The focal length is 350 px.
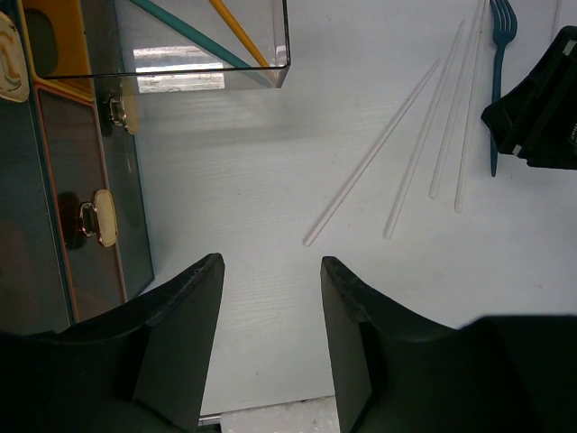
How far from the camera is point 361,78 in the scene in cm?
35.2

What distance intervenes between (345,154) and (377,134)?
3.8cm

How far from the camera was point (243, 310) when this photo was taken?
38.0cm

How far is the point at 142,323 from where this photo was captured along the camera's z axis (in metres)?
0.08

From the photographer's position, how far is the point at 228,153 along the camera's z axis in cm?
35.5

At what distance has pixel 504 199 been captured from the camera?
378 mm

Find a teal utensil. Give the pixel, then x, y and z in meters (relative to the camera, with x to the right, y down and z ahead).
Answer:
(194,34), at (-0.066, -0.135, 0.252)

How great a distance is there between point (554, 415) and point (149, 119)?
372mm

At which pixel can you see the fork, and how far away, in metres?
[501, 54], 0.354 metres

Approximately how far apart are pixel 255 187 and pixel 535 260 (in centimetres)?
32.2

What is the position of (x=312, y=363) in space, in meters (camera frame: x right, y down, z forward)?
(0.030, 0.159, 0.394)

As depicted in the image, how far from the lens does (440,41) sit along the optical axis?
0.35 m

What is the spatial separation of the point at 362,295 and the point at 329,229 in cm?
27.7

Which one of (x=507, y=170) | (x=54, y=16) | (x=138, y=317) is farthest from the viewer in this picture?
(x=507, y=170)

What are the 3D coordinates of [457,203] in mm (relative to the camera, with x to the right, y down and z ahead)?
(185, -20, 376)

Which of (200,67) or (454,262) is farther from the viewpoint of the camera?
(454,262)

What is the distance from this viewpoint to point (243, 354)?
388 mm

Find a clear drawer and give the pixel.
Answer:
(180,63)

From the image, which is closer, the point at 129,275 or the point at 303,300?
the point at 129,275

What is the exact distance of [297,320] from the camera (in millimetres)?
385
